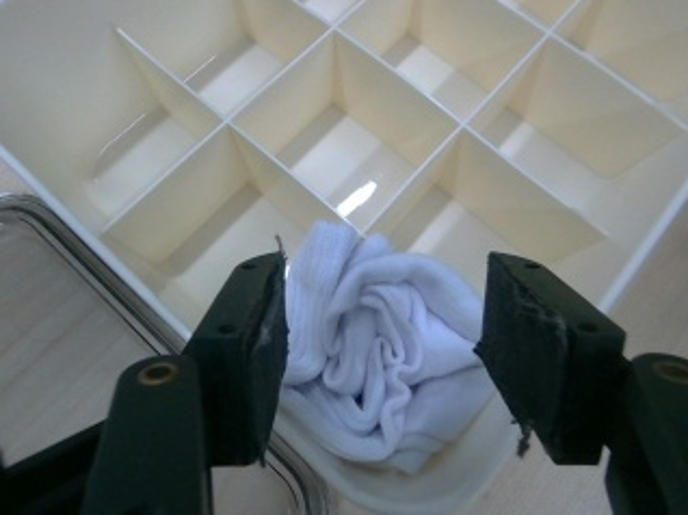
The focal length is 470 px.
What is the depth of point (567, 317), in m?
0.074
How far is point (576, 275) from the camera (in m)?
0.159
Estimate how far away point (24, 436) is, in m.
0.181
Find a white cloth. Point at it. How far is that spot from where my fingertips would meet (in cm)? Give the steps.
Where the fingertips would meet: at (388, 286), depth ≈ 11.4 cm
White cloth: at (388, 388), depth ≈ 13.7 cm
Ahead = object depth − fingertip depth = 13.7 − 11.4 = 2.3 cm
Right of the fingertips ≈ 0.2 cm
Down from the fingertips ≈ 3.1 cm
Distance = √(ahead² + right² + down²) = √(2.3² + 0.2² + 3.1²) = 3.9 cm
